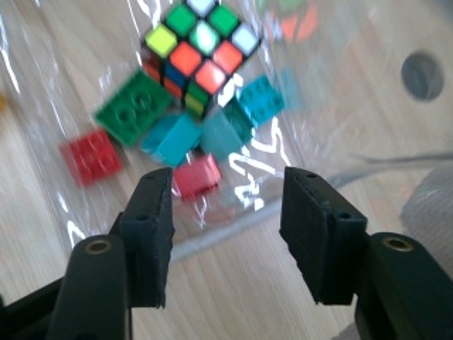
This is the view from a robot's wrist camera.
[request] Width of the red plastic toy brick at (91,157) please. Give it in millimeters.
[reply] 34 millimeters.
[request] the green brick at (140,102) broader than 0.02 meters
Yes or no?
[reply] Yes.
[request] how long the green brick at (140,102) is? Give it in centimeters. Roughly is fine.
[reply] 5 centimeters.
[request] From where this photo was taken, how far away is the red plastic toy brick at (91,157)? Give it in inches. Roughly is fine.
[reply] 8 inches.
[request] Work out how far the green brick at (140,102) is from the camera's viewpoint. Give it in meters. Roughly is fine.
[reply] 0.22 meters.
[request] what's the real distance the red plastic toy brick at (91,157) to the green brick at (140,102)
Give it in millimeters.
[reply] 51 millimeters.
